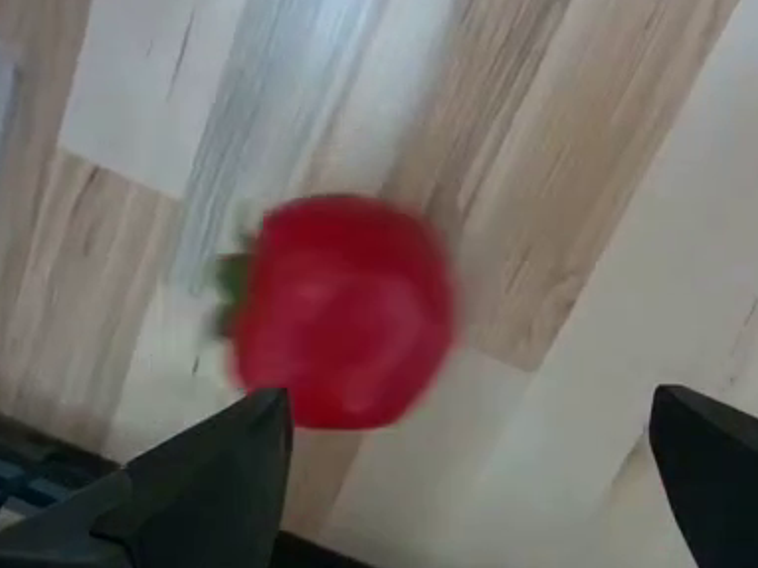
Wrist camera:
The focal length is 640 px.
Would moving the gripper 7 cm in its pointing direction leave it still before the red tomato? Write 1 for yes and 0 for no. -> 0
Figure out whether the red tomato lies left or right of the hand. -> Left
